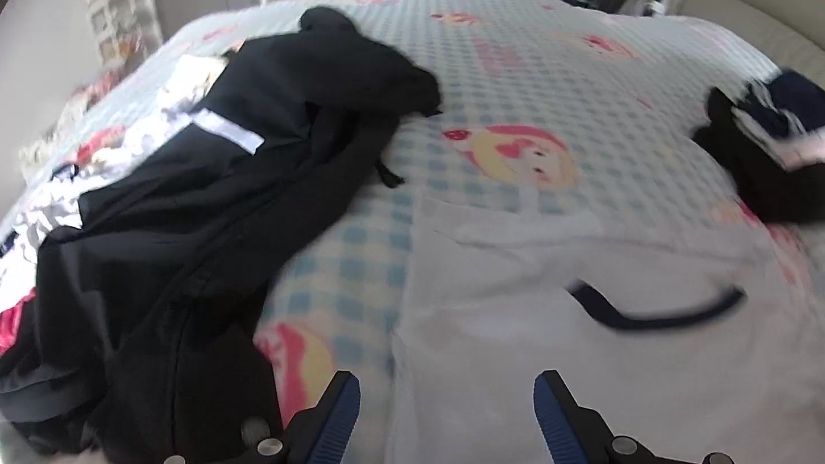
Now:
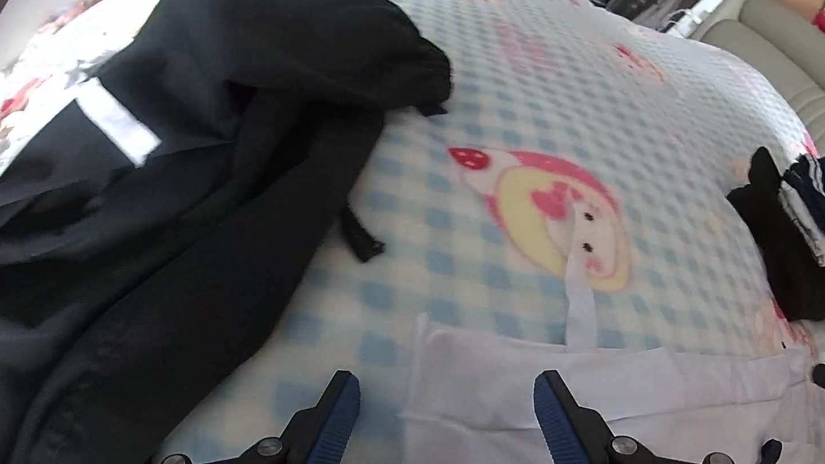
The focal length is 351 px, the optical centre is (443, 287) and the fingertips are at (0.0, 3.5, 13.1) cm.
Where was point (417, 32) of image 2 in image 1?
[411, 63]
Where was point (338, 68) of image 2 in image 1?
[363, 91]
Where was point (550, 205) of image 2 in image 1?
[510, 151]
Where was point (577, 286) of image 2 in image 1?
[528, 189]
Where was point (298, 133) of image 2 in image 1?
[347, 130]
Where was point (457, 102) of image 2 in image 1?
[446, 104]
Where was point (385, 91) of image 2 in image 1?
[394, 102]
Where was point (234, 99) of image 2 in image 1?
[308, 114]
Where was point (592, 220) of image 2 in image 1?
[541, 155]
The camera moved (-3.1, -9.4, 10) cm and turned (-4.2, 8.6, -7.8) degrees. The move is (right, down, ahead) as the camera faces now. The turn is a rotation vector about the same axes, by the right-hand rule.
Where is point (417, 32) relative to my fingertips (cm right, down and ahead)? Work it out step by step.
Match in image 1: (411, 63)
Lens distortion: too large to triangulate
Estimated depth ≈ 23.0 cm
Right of the camera ≈ -2.1 cm
Down from the camera ≈ -20.7 cm
Offset = (right, down, depth) - fingertips = (-2.1, -20.7, 23.0) - (0.0, 3.5, 13.1) = (-2.1, -24.2, 9.9) cm
Between the fingers? no
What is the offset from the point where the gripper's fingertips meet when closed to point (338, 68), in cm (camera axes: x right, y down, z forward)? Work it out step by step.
Match in image 1: (363, 91)
Lens distortion: too large to triangulate
Estimated depth ≈ 16.7 cm
Right of the camera ≈ -6.1 cm
Down from the camera ≈ -12.6 cm
Offset = (right, down, depth) - fingertips = (-6.1, -12.6, 16.7) - (0.0, 3.5, 13.1) = (-6.1, -16.1, 3.6) cm
Between the fingers? no
